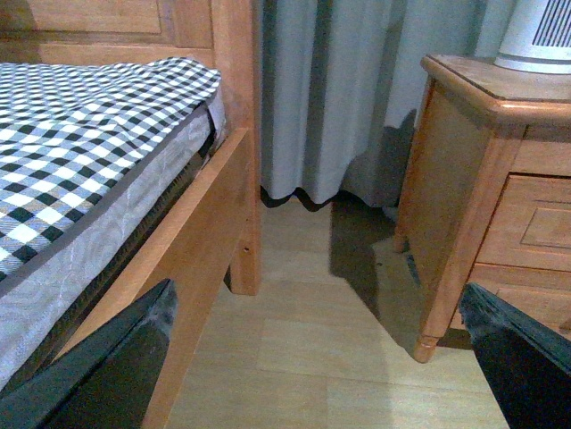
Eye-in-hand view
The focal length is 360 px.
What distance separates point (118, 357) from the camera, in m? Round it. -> It's 0.07 m away.
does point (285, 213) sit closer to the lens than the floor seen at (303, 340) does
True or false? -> false
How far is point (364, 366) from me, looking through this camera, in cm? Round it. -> About 65 cm.
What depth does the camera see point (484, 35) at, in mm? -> Looks like 762 mm.
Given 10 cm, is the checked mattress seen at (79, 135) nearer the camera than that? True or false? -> false
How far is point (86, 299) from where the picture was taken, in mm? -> It's about 240 mm away.
